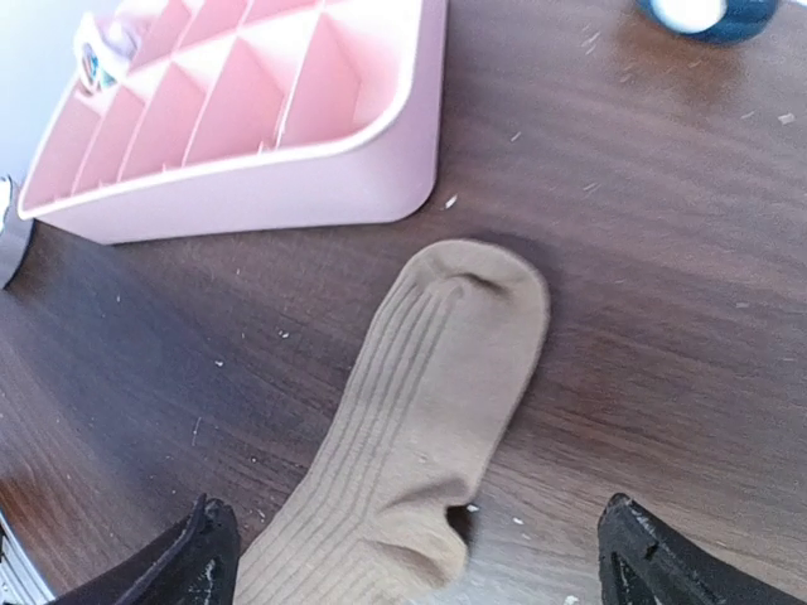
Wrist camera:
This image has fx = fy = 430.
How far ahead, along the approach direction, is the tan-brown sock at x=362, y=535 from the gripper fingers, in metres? 0.061 metres
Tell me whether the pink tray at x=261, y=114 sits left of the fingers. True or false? True
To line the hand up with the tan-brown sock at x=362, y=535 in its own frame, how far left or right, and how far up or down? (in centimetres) Left 2.5 centimetres, down 9.2 centimetres
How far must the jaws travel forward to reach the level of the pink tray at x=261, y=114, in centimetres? 20.7 centimetres
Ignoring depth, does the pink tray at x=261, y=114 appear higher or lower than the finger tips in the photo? Higher
